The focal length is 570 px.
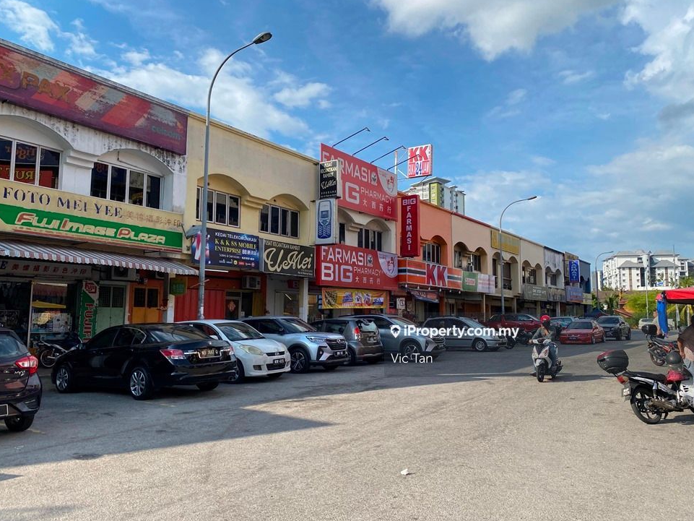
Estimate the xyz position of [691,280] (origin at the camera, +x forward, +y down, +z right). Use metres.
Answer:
(74.87, 2.62, 44.78)

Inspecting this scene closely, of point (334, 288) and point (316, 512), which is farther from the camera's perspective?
point (334, 288)

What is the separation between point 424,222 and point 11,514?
3050cm

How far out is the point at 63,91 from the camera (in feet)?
52.7

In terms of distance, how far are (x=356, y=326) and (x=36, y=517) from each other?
554 inches

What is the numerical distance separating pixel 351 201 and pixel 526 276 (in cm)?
2984

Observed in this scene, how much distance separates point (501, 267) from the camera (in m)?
38.9

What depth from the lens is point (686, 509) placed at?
511 centimetres

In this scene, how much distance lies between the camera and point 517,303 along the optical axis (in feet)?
169

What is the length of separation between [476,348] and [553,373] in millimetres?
11196

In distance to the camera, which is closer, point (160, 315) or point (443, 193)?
point (160, 315)

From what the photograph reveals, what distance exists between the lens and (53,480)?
5810 mm

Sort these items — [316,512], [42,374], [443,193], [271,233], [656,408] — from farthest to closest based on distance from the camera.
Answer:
[443,193] > [271,233] > [42,374] > [656,408] > [316,512]

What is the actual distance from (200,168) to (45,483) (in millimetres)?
15803

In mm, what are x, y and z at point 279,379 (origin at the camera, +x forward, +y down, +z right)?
(14582, 3042, -1735)

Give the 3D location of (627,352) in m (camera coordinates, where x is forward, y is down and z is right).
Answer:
(25.41, 4.08, 12.40)

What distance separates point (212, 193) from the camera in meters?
21.3

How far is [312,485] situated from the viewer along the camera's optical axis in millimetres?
5599

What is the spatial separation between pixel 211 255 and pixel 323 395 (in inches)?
365

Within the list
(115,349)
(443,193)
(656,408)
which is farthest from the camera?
(443,193)

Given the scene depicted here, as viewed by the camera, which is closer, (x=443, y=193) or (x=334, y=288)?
(x=334, y=288)

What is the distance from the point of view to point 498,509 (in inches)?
196

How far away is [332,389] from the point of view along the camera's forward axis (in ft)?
41.3
